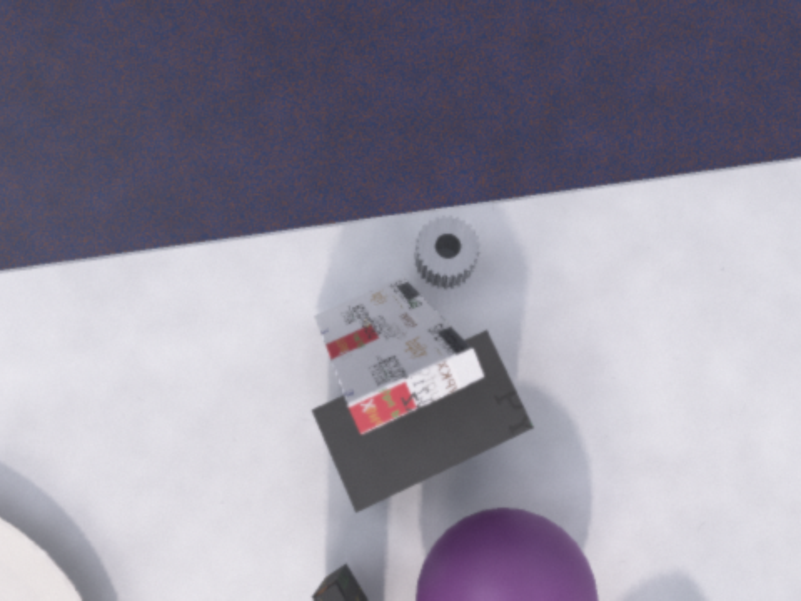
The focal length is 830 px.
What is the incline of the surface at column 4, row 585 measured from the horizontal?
~0 degrees
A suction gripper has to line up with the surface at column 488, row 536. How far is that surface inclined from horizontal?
~52 degrees
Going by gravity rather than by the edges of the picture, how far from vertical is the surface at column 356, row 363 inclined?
~27 degrees
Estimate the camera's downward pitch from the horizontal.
~78 degrees
